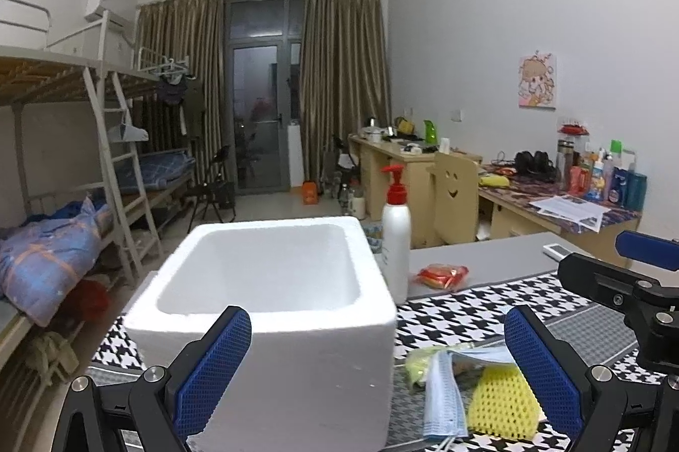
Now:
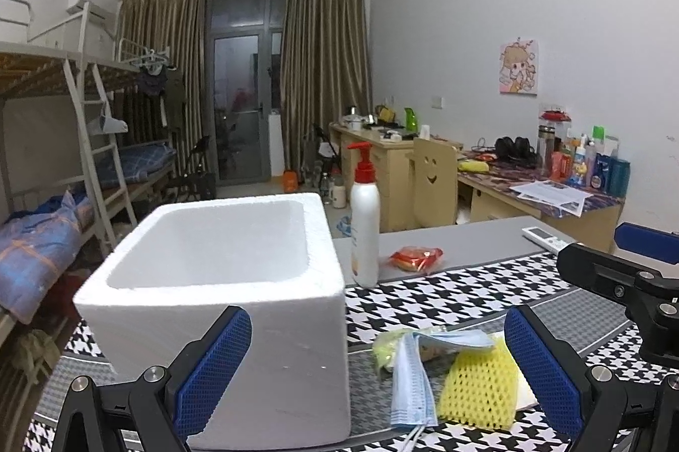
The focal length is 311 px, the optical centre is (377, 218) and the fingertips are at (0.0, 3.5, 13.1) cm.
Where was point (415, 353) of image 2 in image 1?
[448, 369]
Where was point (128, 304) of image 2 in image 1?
[185, 331]
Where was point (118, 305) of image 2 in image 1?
[174, 332]
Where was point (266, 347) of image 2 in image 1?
[320, 368]
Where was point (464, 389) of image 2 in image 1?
[491, 402]
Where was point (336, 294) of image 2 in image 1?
[390, 322]
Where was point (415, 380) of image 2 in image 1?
[447, 394]
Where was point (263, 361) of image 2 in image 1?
[315, 381]
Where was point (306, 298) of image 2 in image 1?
[364, 325]
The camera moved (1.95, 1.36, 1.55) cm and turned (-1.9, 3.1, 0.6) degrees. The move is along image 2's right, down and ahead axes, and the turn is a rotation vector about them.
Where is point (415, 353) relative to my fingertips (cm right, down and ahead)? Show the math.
Same point in image 1: (448, 369)
Lens distortion: too large to triangulate
Depth by eye: about 24.4 cm
Right of the camera: about 3.2 cm
Down from the camera: about 11.4 cm
From the fingertips = (right, down, depth) - fingertips = (3.2, 11.4, 24.4) - (0.0, 3.5, 13.1) = (3.2, 7.9, 11.3) cm
If I closed now, would that point be between the fingertips? no
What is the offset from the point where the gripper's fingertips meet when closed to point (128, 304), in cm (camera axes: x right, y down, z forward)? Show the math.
Same point in image 1: (185, 331)
Lens distortion: too large to triangulate
Depth by eye: about 12.2 cm
Right of the camera: about -13.3 cm
Down from the camera: about 4.6 cm
From the fingertips = (right, down, depth) - fingertips = (-13.3, 4.6, 12.2) - (0.0, 3.5, 13.1) = (-13.3, 1.1, -0.9) cm
If I closed now, would that point be between the fingertips? no
